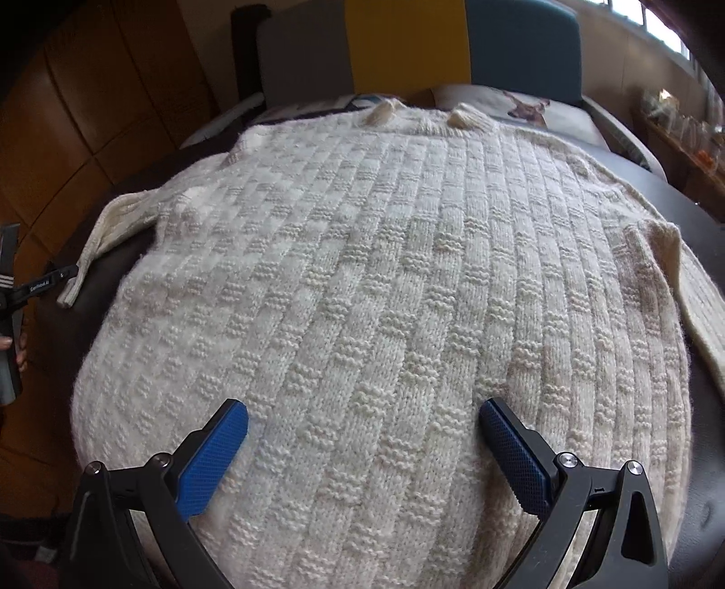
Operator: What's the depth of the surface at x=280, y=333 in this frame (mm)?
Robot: Approximately 149 millimetres.
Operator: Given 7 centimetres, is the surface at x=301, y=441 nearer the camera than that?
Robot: No
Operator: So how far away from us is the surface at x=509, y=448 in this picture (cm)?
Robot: 8.6 centimetres.
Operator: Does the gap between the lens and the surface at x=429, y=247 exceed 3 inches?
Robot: Yes
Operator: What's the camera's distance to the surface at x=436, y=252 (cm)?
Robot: I'd estimate 16.2 centimetres.
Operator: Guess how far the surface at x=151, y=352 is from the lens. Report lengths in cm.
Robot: Close to 15.5 centimetres.
